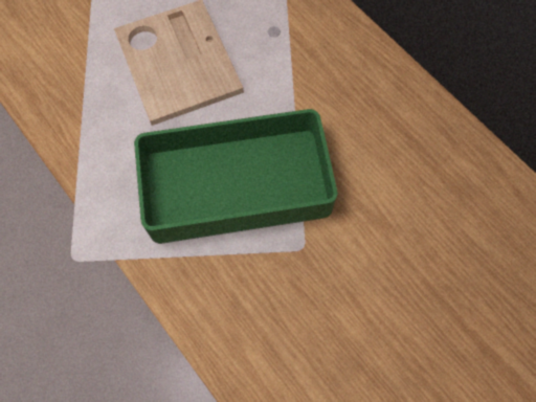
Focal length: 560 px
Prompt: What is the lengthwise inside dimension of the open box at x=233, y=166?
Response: 9.9 inches.

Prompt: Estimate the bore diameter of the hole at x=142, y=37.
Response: 1.8 inches.

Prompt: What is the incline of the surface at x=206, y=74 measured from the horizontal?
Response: 0 deg.

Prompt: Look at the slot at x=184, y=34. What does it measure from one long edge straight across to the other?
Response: 1.0 inches.

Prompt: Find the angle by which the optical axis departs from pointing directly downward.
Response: 21 deg.

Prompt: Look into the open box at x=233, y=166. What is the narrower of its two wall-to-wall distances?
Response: 5.2 inches.

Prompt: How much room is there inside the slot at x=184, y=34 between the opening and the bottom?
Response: 0.5 inches.

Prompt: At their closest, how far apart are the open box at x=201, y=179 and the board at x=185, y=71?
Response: 1.7 inches.

